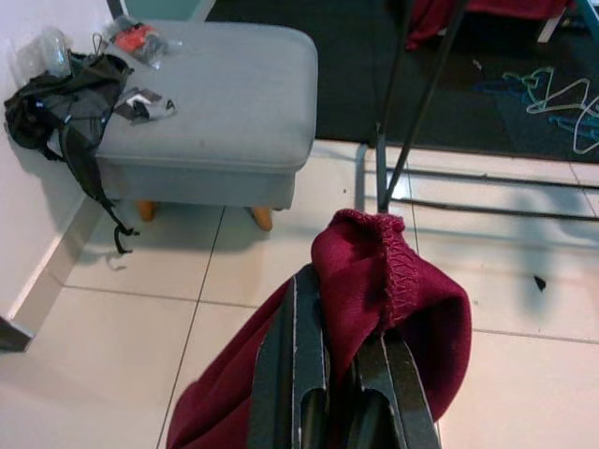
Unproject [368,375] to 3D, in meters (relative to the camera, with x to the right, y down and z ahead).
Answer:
(0.012, 0.027, 0.067)

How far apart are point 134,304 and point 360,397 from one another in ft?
3.193

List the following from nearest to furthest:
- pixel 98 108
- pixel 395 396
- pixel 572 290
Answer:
pixel 395 396 → pixel 98 108 → pixel 572 290

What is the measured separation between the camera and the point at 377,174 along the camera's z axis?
41.31 inches

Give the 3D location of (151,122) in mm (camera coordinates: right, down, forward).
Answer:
(-303, -204, 772)

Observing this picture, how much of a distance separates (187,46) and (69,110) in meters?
0.355

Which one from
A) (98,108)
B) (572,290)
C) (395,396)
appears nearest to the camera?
(395,396)

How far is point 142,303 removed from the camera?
3.056 feet

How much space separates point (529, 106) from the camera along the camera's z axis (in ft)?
4.853

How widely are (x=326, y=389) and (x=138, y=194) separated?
0.865m

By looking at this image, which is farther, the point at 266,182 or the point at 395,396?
the point at 266,182

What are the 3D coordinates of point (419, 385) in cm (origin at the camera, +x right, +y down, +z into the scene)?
(2.1, 2.9, 6.8)

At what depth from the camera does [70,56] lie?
0.803m

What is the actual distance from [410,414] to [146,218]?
109.7 cm

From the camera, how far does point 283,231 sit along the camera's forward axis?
1065 millimetres

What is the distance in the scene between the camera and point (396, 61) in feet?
3.225

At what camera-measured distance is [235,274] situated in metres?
0.983

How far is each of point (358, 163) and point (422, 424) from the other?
120.9 centimetres

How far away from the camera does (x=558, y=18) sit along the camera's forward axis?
1.529 meters

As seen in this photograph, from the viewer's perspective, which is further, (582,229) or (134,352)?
(582,229)

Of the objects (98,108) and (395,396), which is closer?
(395,396)

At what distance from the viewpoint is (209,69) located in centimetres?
89.1

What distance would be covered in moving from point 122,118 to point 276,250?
0.484 metres
